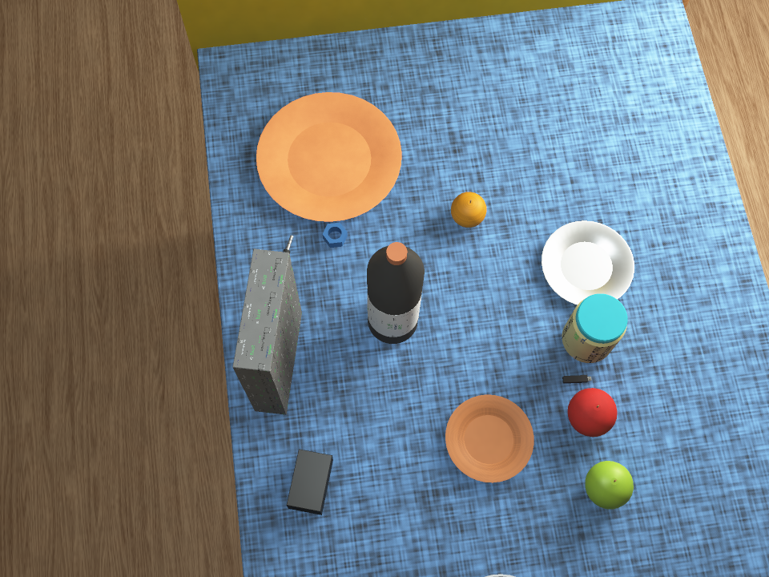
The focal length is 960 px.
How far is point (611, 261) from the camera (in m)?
1.717
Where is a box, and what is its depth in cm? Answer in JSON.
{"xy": [268, 332], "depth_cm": 138.1}
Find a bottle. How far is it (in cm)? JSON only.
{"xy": [394, 292], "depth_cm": 143.8}
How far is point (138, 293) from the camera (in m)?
2.619
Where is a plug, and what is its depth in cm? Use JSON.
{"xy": [576, 379], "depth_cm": 163.7}
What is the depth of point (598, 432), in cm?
156.0
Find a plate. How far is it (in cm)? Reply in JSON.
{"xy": [489, 438], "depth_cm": 160.4}
